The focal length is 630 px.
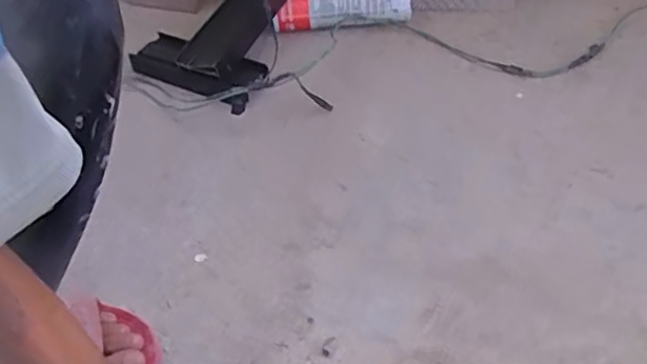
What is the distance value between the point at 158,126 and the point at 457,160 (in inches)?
15.56

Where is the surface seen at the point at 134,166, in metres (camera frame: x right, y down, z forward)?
(-0.238, -0.019, 0.794)

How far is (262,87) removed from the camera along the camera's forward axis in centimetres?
82.4

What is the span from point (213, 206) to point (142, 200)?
9.0 centimetres

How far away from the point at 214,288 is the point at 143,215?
15.0 centimetres

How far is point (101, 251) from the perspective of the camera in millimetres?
690

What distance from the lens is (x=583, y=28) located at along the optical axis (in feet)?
3.130

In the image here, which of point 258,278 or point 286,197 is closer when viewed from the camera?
point 258,278

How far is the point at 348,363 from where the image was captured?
1.921ft

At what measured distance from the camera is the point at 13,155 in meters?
0.307

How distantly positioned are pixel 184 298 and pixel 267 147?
0.240 metres

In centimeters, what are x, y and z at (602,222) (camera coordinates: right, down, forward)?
(31.0, 4.5, 69.7)

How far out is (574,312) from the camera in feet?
1.996

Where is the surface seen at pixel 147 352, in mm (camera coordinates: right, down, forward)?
(-163, 158, 584)

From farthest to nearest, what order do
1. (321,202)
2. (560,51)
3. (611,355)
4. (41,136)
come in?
(560,51), (321,202), (611,355), (41,136)

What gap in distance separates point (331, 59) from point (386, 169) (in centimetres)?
21.8

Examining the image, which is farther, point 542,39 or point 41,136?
point 542,39

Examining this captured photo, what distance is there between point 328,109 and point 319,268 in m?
0.262

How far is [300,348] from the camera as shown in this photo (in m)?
0.596

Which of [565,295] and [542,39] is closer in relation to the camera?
[565,295]

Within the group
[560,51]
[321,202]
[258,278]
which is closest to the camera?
[258,278]

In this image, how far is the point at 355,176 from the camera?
2.488ft

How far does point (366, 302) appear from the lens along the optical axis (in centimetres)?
63.2
